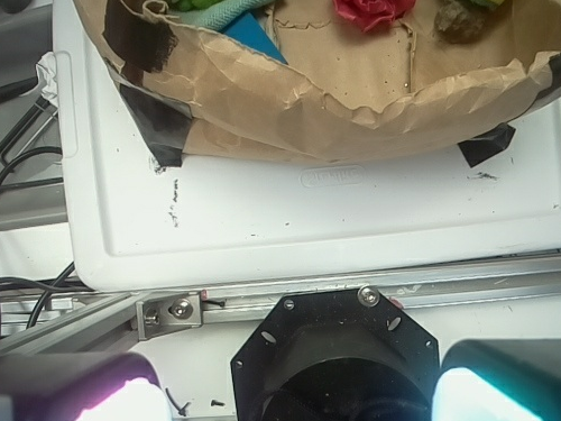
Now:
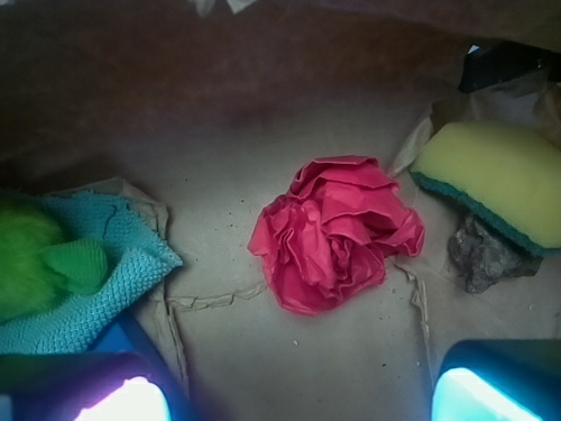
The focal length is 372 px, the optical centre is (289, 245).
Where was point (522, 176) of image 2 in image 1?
out of view
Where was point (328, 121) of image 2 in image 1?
out of view
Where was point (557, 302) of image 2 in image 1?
[494, 65]
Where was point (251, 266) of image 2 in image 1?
[321, 11]
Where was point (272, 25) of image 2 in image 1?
out of view
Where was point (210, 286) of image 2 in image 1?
[297, 17]
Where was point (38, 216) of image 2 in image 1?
out of view
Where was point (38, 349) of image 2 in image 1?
[211, 11]
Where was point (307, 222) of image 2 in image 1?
out of view
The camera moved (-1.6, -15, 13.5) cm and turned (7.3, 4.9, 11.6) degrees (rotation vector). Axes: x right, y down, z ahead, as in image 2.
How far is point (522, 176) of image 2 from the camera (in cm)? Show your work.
Match in image 1: out of view, so can't triangulate
Depth by eye ≈ 12.1 cm
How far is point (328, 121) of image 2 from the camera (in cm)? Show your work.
Match in image 1: out of view, so can't triangulate
Depth by eye ≈ 16.2 cm
